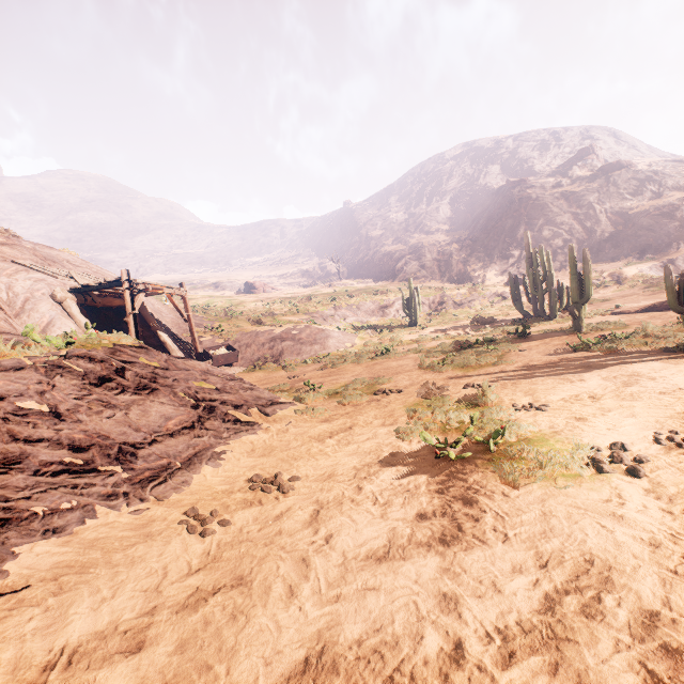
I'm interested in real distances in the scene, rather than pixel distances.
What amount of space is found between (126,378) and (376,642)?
622cm

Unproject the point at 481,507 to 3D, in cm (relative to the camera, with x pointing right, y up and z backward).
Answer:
(156, -184, -381)

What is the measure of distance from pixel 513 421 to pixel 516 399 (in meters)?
1.38

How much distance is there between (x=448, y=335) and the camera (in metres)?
20.5

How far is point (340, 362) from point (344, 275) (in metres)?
59.0

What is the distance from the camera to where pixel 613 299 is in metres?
24.5

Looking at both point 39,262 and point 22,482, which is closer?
point 22,482

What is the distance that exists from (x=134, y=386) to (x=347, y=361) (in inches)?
419

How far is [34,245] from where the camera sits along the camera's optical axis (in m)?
16.0

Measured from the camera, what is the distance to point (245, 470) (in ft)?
18.5

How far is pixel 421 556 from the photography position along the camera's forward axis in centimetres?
323

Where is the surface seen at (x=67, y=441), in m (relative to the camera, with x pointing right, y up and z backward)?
(-3.94, -1.44, -4.92)

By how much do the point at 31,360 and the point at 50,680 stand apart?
5.02 m

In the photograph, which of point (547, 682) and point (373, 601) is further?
point (373, 601)

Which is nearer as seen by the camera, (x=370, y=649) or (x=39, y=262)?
(x=370, y=649)

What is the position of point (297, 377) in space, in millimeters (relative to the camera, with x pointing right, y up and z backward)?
(-1901, -1534, -14656)

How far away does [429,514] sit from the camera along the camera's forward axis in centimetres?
385

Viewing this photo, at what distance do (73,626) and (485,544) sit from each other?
3601 mm

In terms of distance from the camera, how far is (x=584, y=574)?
2.76 m

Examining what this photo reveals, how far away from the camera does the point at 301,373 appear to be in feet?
51.5

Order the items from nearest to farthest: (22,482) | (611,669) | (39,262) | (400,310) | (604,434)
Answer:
(611,669), (22,482), (604,434), (39,262), (400,310)

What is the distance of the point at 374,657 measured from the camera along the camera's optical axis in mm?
2352

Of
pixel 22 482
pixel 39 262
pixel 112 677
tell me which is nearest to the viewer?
pixel 112 677
